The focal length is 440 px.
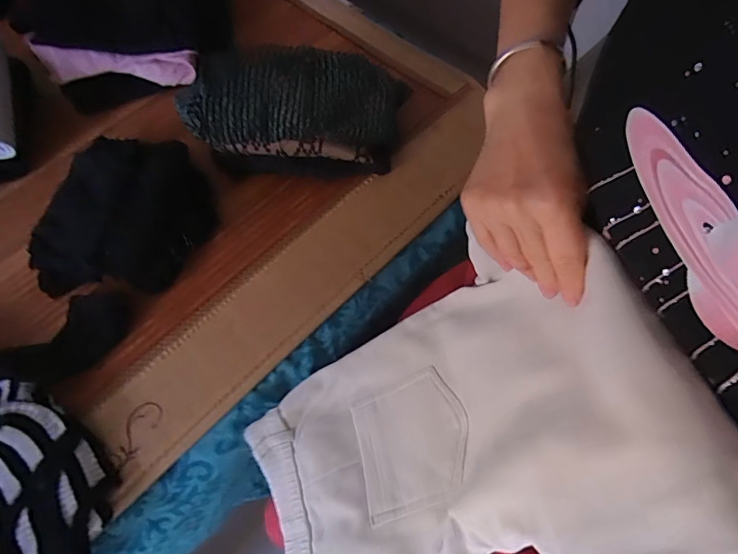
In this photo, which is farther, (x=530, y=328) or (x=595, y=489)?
(x=530, y=328)

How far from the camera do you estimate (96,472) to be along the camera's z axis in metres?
0.490

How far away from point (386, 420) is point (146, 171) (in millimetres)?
468

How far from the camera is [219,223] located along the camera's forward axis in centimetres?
63.8

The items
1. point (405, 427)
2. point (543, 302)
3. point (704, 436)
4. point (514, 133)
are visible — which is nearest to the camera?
point (704, 436)

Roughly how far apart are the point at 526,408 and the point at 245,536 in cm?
86.8

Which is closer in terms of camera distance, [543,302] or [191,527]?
[543,302]

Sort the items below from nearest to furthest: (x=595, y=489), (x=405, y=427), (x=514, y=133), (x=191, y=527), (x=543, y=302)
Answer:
(x=595, y=489), (x=514, y=133), (x=543, y=302), (x=405, y=427), (x=191, y=527)

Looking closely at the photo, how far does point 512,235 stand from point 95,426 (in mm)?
510

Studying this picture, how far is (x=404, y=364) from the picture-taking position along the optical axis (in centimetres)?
45.9

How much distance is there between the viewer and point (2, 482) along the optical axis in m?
0.478

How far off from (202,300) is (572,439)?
1.539 feet

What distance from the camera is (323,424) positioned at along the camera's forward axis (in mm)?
482

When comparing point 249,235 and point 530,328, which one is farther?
point 249,235

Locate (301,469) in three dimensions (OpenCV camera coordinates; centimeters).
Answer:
(-6.9, 19.8, 47.2)

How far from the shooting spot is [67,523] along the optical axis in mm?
465

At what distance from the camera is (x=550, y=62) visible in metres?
0.277

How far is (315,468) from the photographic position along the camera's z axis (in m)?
0.464

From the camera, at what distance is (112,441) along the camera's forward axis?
20.52 inches

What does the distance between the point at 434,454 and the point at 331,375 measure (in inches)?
5.59

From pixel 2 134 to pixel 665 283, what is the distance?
0.804m

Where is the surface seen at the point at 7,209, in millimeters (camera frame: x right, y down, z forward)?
(-538, -102, 688)

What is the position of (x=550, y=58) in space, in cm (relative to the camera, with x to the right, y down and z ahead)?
(11.9, -14.3, 27.8)
